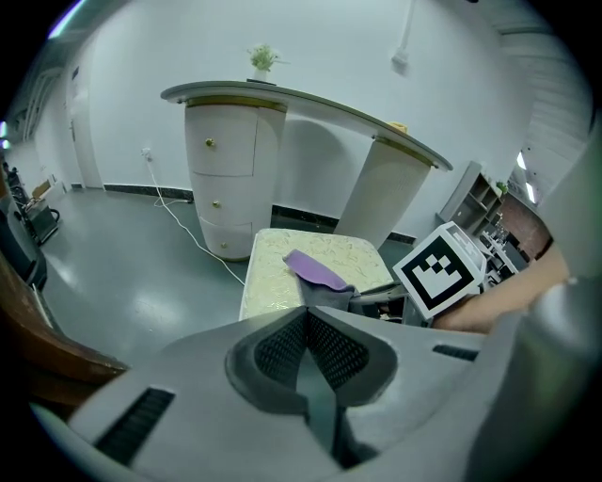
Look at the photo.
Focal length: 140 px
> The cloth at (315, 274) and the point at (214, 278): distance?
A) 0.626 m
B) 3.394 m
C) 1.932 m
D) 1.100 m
A)
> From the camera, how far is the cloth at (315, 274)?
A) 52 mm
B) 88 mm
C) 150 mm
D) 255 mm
D)
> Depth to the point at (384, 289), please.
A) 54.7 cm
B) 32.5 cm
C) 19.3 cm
C)
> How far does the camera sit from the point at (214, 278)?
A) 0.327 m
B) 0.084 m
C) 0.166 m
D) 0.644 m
D)
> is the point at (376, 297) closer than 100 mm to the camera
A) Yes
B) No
B)
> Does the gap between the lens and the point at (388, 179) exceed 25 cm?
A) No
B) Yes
B)
